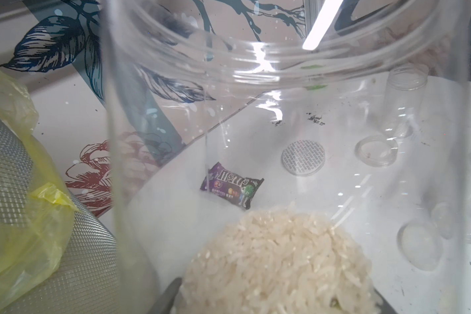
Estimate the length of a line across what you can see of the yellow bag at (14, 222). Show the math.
Actual size ≈ 17.2 cm
Edge pixels: (14, 79), (14, 300)
Apparent size = 300 − 79 = 221 px
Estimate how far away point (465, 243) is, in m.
0.290
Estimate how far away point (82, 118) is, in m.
0.437
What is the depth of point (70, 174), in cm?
45.0
